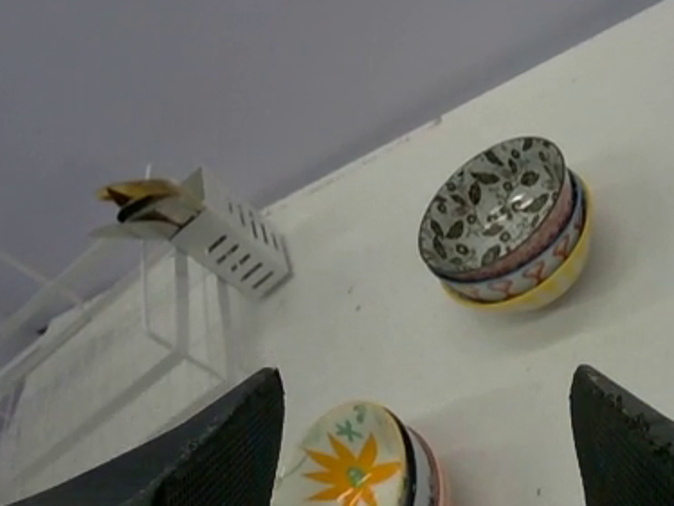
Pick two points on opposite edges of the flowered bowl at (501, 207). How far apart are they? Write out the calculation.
Actual span ≈ 11.3 cm
Opposite edges: (423, 260), (564, 166)
Apparent span = √((564 - 423)² + (260 - 166)²) = 169 px
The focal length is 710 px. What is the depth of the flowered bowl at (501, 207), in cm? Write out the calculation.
Depth = focal length · actual span / apparent span = 710 · 11.3 / 169 = 47.5 cm
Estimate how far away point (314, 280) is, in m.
0.683
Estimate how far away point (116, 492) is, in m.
0.082
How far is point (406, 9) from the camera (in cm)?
65.8
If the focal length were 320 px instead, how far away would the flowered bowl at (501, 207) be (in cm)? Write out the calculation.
Depth = focal length · actual span / apparent span = 320 · 11.3 / 169 = 21.4 cm
